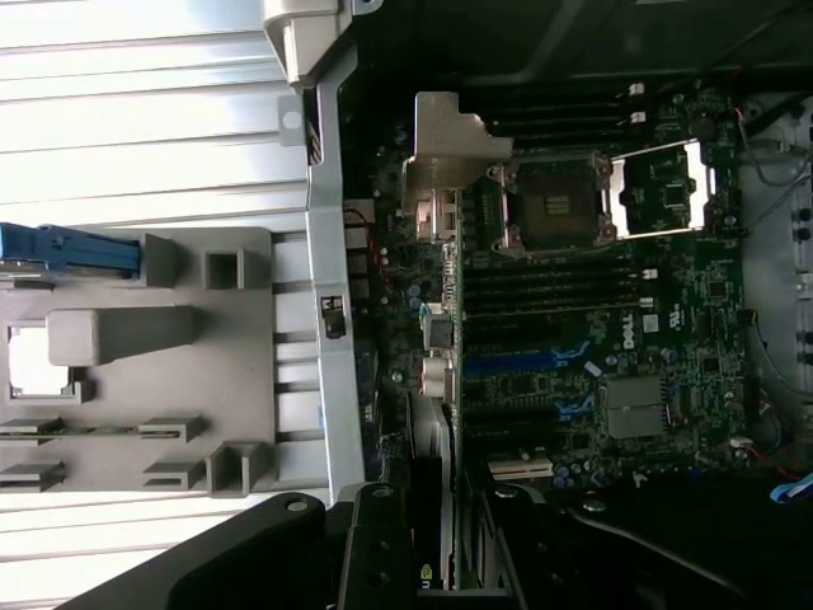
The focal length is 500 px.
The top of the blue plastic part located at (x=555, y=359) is 27 millimetres above the tabletop.
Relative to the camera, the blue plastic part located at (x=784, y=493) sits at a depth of 297 millimetres.
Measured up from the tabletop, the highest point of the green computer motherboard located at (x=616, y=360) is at 66 millimetres.
